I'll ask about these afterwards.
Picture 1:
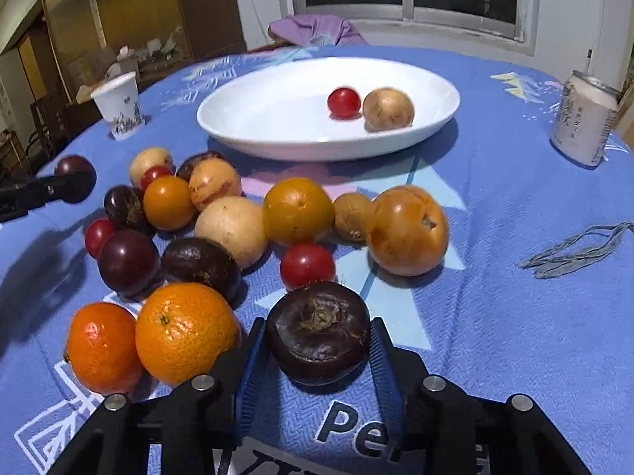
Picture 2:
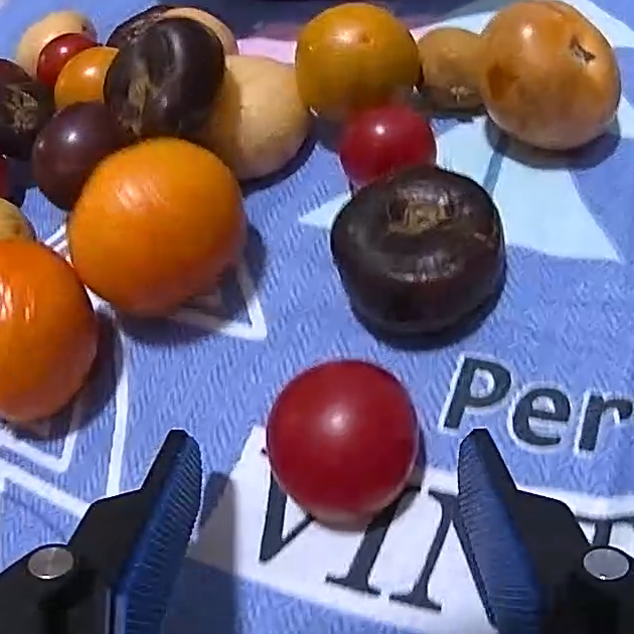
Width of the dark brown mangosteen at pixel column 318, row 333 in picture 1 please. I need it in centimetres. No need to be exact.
4

